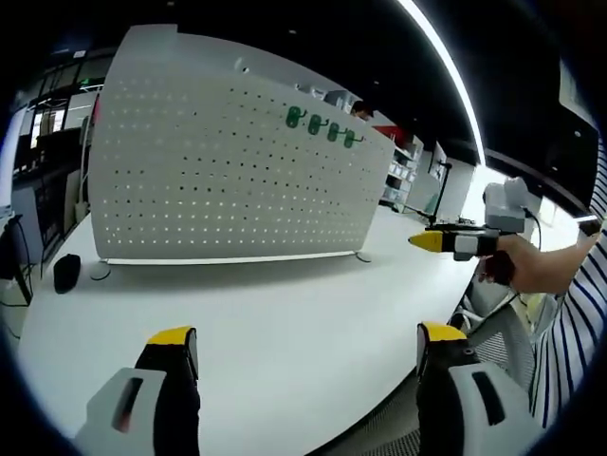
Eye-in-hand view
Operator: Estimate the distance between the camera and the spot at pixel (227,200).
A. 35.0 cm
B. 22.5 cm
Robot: A
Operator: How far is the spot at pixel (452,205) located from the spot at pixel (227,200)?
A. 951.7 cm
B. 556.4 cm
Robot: B
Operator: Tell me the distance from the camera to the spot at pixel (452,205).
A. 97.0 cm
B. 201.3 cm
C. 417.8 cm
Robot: C
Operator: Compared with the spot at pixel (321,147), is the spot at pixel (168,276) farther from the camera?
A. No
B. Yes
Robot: A
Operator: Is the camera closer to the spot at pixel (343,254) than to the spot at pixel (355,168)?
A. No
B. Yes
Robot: A
